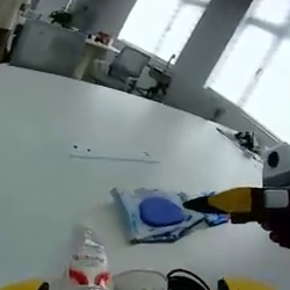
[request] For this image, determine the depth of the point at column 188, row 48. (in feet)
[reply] ~10.7 ft
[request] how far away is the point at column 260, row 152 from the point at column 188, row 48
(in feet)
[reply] ~6.8 ft
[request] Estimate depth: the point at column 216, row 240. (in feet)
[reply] ~1.6 ft
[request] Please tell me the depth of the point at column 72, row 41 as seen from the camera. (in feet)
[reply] ~5.1 ft
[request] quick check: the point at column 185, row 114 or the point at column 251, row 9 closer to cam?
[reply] The point at column 185, row 114
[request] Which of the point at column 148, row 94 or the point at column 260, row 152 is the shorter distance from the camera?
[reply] The point at column 260, row 152
